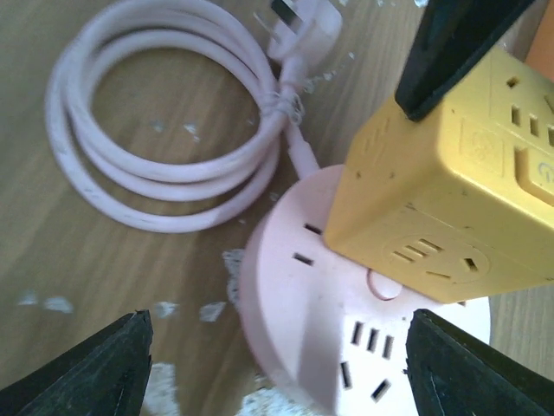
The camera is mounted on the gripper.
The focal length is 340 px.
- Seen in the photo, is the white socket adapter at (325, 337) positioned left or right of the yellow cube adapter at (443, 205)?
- left
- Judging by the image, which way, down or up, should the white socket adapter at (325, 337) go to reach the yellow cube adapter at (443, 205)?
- up
